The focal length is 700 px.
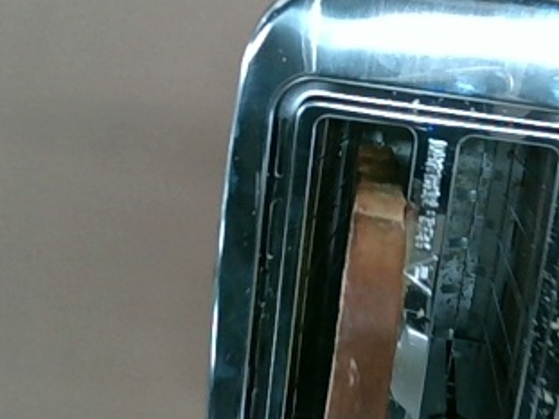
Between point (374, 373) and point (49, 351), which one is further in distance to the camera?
point (49, 351)

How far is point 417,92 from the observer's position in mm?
236

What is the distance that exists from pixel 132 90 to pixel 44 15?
0.236ft

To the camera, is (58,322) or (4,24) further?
(58,322)

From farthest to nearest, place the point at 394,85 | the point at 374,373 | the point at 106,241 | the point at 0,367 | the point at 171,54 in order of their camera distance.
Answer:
the point at 0,367 > the point at 106,241 > the point at 171,54 > the point at 394,85 > the point at 374,373

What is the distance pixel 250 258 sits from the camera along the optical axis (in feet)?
0.87

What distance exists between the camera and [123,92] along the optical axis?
1.499 feet

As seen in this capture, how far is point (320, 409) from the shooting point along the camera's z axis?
0.29 m

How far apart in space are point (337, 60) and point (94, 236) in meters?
0.29

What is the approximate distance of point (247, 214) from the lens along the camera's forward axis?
0.859 ft

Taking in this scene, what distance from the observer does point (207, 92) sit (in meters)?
0.44

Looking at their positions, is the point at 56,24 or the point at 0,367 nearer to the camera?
the point at 56,24

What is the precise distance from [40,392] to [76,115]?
19.6 cm

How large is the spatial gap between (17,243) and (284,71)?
31.3cm

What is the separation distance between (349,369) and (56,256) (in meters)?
0.32

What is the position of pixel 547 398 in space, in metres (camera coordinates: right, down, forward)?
(0.100, 0.071, 0.253)

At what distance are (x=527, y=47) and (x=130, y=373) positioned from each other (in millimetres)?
369

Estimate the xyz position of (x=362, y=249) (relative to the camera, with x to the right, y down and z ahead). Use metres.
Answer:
(0.027, 0.013, 0.222)

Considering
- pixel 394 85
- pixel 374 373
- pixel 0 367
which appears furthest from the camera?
pixel 0 367

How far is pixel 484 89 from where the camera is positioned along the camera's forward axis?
231 mm

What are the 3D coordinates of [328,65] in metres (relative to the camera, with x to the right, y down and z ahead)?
(0.017, -0.050, 0.241)

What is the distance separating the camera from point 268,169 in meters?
0.26

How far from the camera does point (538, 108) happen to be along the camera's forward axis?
0.23 metres
